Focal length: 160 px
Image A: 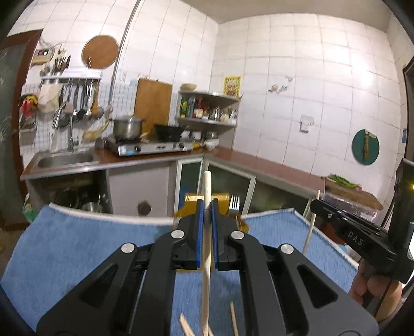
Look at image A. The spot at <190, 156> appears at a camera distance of 1.4m.
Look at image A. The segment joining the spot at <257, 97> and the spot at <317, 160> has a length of 1.0m.
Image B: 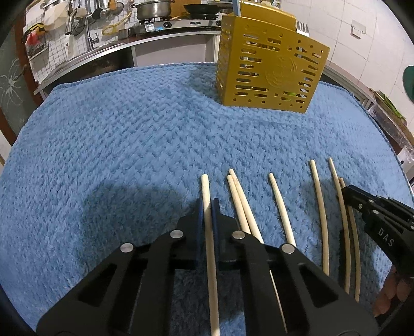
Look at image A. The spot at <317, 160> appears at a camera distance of 1.3m.
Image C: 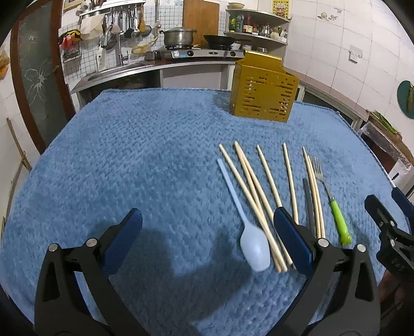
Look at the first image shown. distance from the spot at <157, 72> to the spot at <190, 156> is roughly 1.0m
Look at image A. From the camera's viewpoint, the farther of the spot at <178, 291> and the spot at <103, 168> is the spot at <103, 168>.
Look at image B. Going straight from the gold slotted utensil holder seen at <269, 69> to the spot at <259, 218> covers 0.2m.
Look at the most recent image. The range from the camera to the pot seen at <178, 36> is 0.9m.
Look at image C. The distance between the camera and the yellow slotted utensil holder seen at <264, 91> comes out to 0.3m.
